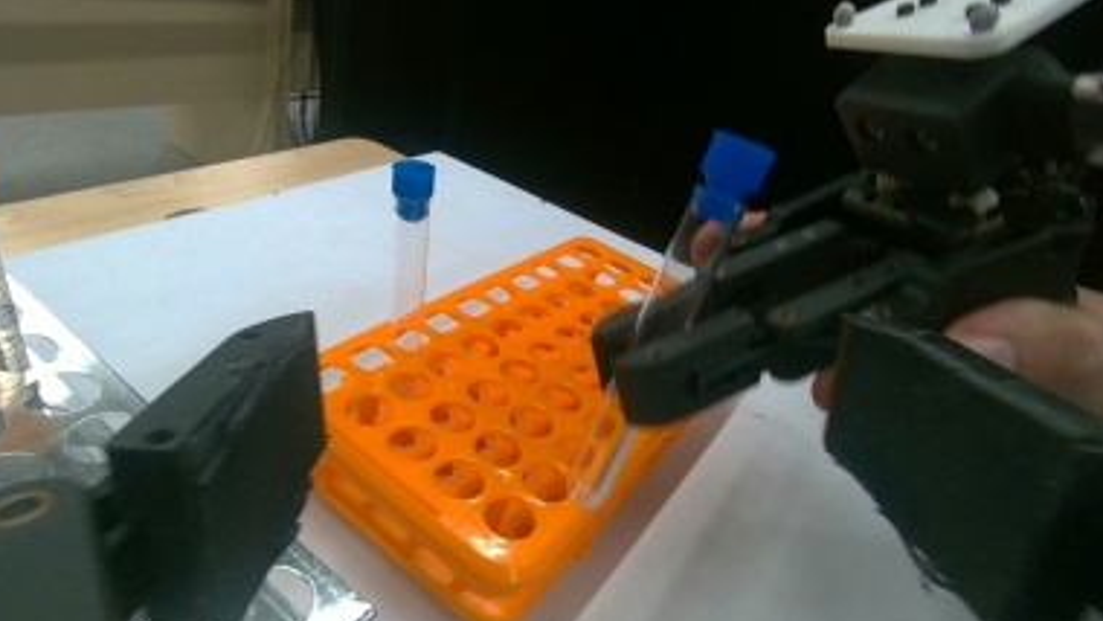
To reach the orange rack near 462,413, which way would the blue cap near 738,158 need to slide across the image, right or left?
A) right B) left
B)
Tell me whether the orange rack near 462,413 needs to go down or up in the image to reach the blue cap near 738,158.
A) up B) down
A)
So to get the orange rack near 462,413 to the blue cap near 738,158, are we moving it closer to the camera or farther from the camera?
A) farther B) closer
B)
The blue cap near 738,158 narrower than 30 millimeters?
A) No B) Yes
B)
